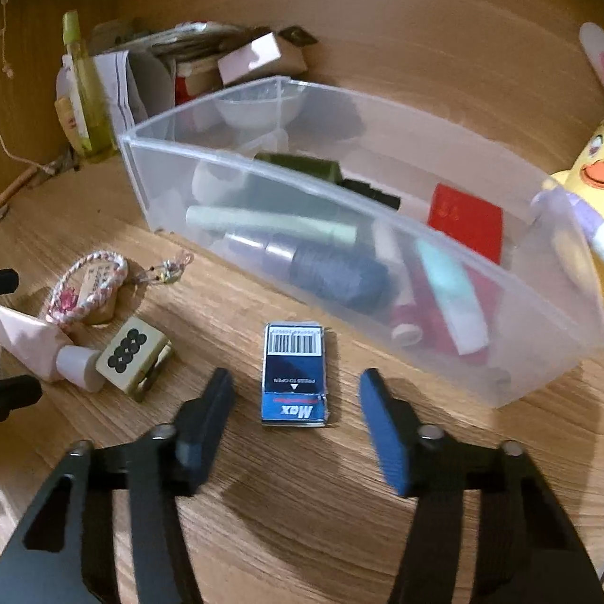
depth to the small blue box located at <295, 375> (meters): 0.125
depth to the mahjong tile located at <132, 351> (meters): 0.119
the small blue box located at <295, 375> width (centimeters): 2.8
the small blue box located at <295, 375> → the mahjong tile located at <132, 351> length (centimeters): 7.6
